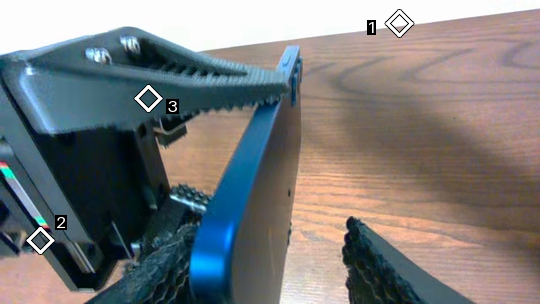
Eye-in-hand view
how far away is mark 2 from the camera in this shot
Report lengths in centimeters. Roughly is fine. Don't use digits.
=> Eleven centimetres
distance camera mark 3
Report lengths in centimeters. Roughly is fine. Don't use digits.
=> Eight centimetres
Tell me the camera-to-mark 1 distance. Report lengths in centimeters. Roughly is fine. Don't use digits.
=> Forty-six centimetres
